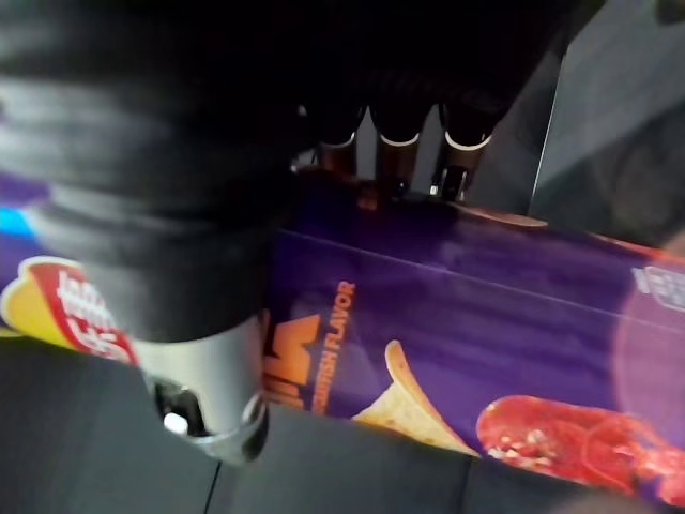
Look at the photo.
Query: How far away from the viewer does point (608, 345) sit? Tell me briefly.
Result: The camera's distance to point (608, 345) comes out to 3.0 inches.
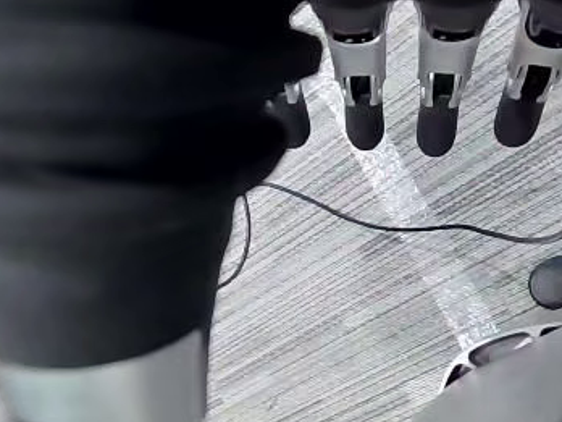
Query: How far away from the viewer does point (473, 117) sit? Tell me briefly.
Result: The camera's distance to point (473, 117) comes out to 23.1 inches.
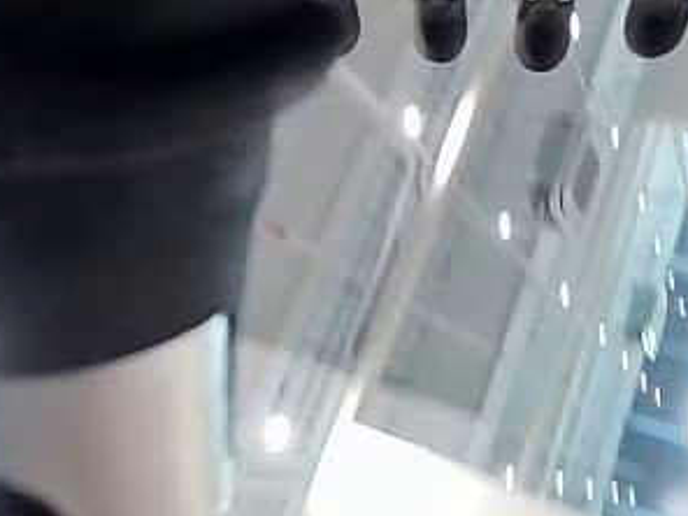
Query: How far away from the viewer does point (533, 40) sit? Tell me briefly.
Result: The camera's distance to point (533, 40) comes out to 7.3 inches.
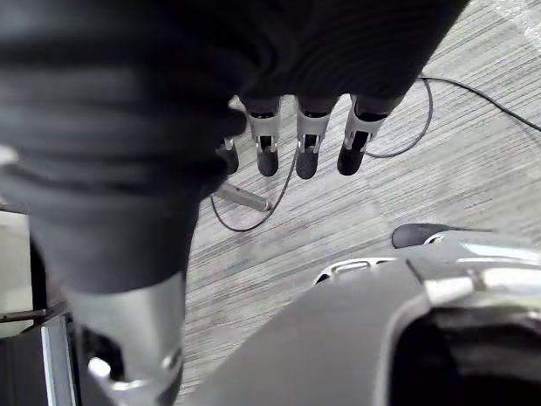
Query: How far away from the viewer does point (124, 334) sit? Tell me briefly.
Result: The camera's distance to point (124, 334) comes out to 2.4 inches.
